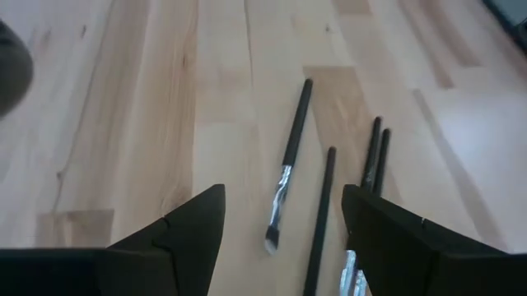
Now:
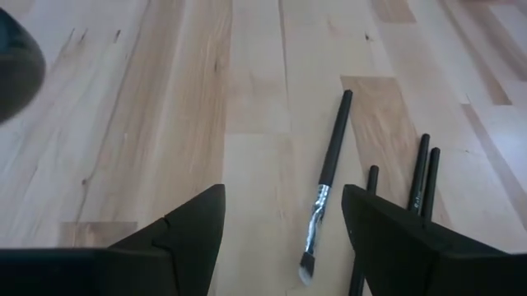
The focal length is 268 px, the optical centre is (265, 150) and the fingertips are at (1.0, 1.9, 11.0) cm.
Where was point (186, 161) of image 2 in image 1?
[158, 151]
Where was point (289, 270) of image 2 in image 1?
[255, 243]
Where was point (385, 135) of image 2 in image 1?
[343, 119]
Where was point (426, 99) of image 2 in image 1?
[381, 85]
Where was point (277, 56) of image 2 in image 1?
[243, 50]
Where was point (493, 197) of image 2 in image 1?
[438, 174]
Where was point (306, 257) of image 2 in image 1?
[271, 230]
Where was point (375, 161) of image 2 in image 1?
[334, 143]
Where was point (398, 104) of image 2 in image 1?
[355, 91]
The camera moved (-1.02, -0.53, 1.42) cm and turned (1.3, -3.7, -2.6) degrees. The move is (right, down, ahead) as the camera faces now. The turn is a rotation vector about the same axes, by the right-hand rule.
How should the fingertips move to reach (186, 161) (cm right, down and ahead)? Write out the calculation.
In image 1: (158, 151)
Lens distortion: small
Corrected for the turn = (158, 151) rotated by (-1.3, 3.7, 2.6) degrees = (177, 153)
Shift in x = 177 − 186 = -9 px, too small to triangulate
Depth ≈ 16.4 cm
Right of the camera = (x − centre x) × depth ÷ focal length = (186 − 265) × 16.4 ÷ 268 = -4.8 cm
Down from the camera = (y − centre y) × depth ÷ focal length = (161 − 150) × 16.4 ÷ 268 = 0.7 cm
Offset = (right, down, depth) − fingertips = (-4.8, 0.7, 16.4) − (1.0, 1.9, 11.0) = (-5.8, -1.2, 5.4) cm
Between the fingers? no
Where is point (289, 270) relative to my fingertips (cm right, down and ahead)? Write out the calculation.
In image 1: (255, 243)
Lens distortion: small
Corrected for the turn = (255, 243) rotated by (-1.3, 3.7, 2.6) degrees = (268, 250)
Shift in x = 268 − 289 = -21 px
Pixels from centre = 268 − 265 = 3 px
Depth = (focal length × move right − pixels from centre × move ahead) ÷ shift = (268 × (-1.02) − 3 × 1.42) ÷ (-21) = (-273.36 − 4.26) ÷ (-21) = -277.62 ÷ (-21) = 13.2 cm
Right of the camera = (x − centre x) × depth ÷ focal length = (289 − 265) × 13.2 ÷ 268 = 1.2 cm
Down from the camera = (y − centre y) × depth ÷ focal length = (270 − 150) × 13.2 ÷ 268 = 5.9 cm
Offset = (right, down, depth) − fingertips = (1.2, 5.9, 13.2) − (1.0, 1.9, 11.0) = (0.2, 4.0, 2.2) cm
Between the fingers? no
